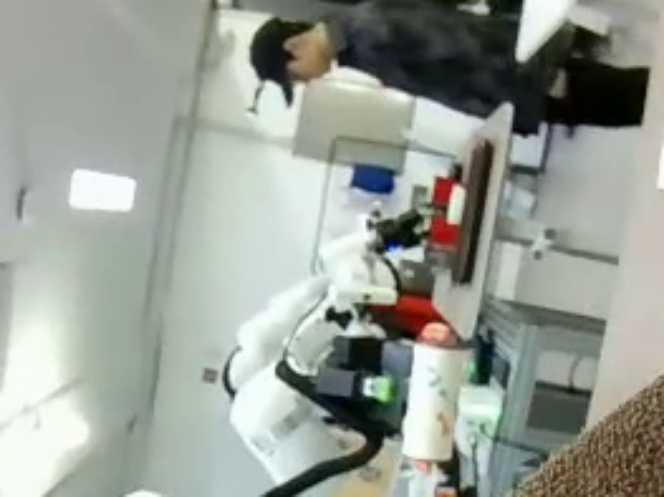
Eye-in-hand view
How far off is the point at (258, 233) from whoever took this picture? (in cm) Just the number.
567.3
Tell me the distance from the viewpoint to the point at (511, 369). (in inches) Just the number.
91.7
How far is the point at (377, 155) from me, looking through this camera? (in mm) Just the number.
5754
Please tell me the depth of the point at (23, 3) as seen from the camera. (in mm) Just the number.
3238
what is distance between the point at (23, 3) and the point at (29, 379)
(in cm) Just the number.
153.5
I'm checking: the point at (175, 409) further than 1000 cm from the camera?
No
